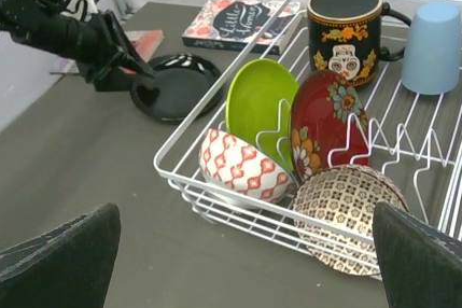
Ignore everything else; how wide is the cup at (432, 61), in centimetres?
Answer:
Around 7 centimetres.
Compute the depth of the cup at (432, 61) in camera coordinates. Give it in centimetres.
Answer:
Around 56 centimetres.
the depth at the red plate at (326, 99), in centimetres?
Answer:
Around 49 centimetres.
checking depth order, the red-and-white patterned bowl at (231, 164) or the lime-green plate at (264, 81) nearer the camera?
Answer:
The red-and-white patterned bowl.
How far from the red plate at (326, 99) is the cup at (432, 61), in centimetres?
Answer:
Around 18 centimetres.
